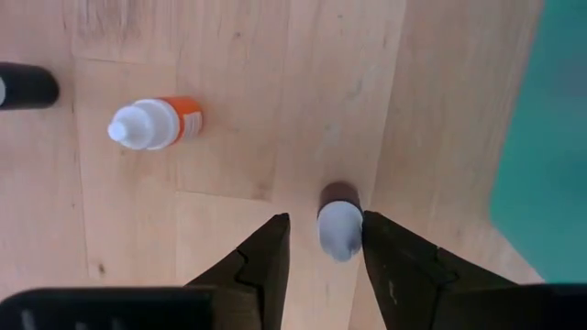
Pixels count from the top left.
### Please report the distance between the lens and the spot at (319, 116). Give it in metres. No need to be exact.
0.13 m

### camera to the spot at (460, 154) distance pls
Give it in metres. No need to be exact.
0.13 m

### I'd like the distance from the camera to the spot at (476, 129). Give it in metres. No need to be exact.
0.13 m

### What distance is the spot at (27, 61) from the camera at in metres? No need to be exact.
0.13 m

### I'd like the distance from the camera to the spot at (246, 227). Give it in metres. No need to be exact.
0.14 m

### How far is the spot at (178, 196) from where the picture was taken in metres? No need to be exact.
0.14 m

